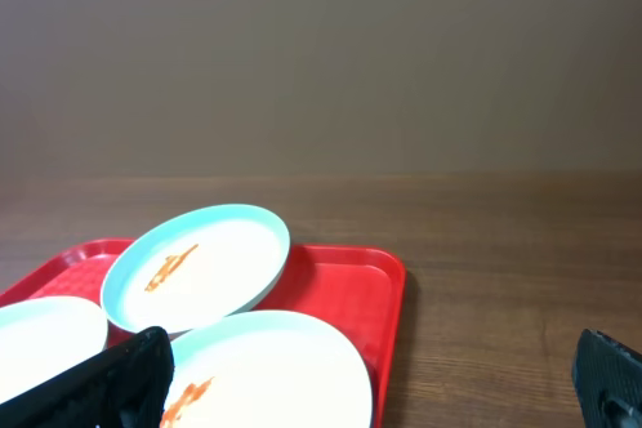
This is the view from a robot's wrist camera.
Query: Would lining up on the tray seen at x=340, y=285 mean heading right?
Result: Nope.
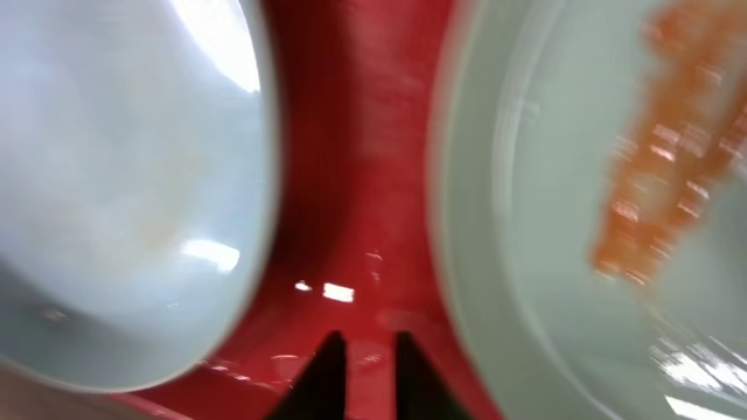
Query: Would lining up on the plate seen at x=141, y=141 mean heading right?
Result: Nope.
